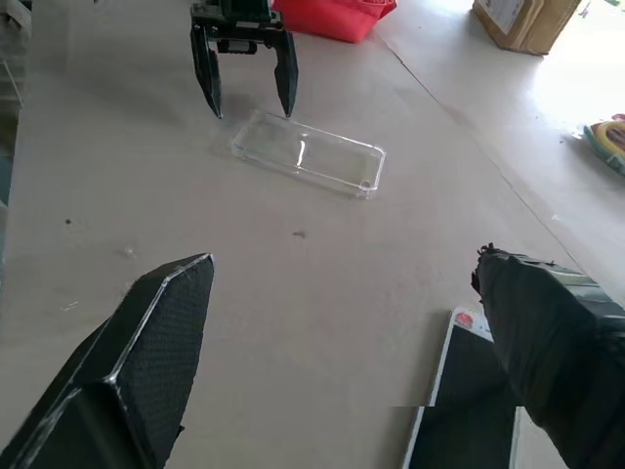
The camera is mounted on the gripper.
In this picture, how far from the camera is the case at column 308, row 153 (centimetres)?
About 32.6 centimetres.
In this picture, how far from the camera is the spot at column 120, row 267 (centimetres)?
About 23.3 centimetres.
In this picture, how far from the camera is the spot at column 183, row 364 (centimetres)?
About 8.0 centimetres.
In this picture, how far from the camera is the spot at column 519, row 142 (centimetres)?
About 40.5 centimetres.
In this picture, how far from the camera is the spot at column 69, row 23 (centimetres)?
About 40.4 centimetres.
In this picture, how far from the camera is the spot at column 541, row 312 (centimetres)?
About 7.5 centimetres.
